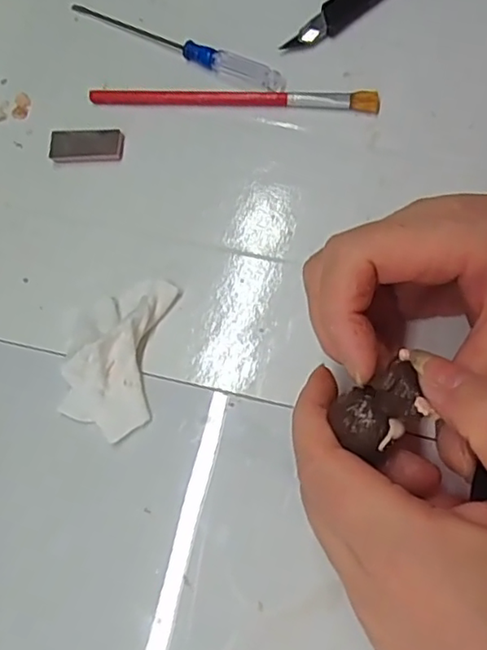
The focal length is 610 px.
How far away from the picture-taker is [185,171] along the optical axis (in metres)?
0.293

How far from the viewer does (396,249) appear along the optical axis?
18.9 cm

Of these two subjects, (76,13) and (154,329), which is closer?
(154,329)

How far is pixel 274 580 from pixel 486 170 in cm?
20.1

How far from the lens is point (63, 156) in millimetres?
295

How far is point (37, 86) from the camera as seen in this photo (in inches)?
12.35

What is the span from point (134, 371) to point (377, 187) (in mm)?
139

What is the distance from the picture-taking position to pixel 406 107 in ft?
0.948

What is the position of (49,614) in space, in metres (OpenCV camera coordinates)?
(-0.073, 0.109, 0.246)

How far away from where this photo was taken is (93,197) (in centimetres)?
29.3

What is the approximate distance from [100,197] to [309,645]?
0.211 m

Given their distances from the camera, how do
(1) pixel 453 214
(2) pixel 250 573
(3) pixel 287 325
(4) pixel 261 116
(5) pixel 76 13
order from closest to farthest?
(1) pixel 453 214 → (2) pixel 250 573 → (3) pixel 287 325 → (4) pixel 261 116 → (5) pixel 76 13

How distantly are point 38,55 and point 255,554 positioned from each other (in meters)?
0.268

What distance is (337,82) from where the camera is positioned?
11.64 inches

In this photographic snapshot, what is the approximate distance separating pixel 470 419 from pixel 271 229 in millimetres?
140

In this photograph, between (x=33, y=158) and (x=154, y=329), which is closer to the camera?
(x=154, y=329)

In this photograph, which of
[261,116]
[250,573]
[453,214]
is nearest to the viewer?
[453,214]

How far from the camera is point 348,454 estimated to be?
0.197 m

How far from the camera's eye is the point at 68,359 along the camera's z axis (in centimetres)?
26.1

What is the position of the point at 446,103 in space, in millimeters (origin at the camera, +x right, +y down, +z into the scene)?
(101, -110, 288)

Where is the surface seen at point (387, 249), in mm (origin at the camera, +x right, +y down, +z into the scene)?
(46, -24, 189)

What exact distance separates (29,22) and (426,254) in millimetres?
262
